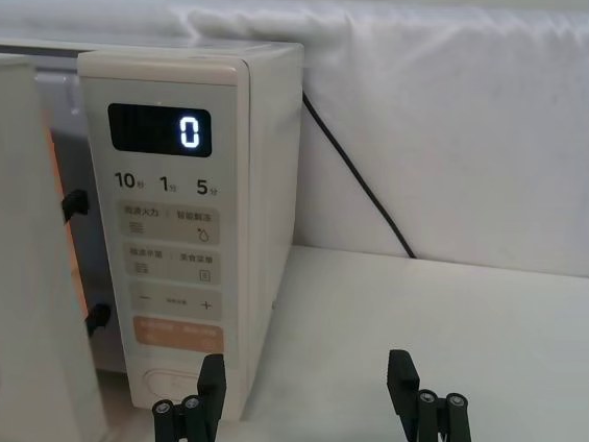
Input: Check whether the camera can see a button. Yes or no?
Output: Yes.
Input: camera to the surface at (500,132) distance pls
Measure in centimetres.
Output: Roughly 46.6 cm.
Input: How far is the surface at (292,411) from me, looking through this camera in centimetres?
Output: Roughly 32.3 cm.
